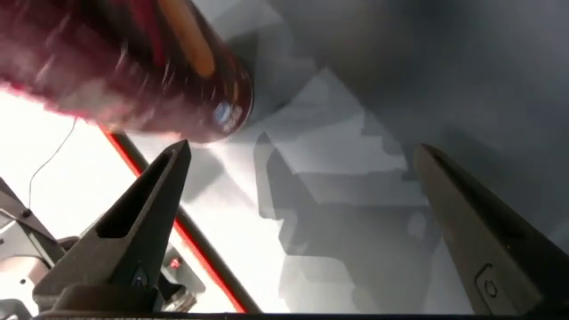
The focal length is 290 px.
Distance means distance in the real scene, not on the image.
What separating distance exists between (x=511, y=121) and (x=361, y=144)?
0.335ft

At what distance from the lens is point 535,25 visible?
0.19m

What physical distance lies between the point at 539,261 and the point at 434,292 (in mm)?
145

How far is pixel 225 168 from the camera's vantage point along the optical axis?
21.3 centimetres

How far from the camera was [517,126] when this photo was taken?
196mm

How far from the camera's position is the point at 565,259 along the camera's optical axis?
7.0 centimetres

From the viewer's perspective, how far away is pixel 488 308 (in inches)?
3.10

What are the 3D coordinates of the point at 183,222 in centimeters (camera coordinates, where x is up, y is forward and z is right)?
(-4.6, 21.0, -7.2)

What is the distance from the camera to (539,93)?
0.19 metres

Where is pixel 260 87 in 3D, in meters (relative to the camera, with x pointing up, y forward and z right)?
(0.054, 0.219, -0.017)

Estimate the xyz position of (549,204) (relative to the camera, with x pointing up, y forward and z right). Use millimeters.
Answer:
(-31, 193, 180)

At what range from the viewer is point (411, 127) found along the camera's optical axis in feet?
0.68

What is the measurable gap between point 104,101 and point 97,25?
0.03m

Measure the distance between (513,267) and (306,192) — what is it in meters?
0.14

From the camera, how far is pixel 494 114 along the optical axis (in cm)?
20.0

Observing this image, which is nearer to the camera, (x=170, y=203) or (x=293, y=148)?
(x=170, y=203)

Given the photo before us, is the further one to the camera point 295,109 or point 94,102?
point 295,109

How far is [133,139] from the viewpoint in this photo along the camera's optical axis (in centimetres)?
21.6

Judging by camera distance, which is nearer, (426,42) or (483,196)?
(483,196)

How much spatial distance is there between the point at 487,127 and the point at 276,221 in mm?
162
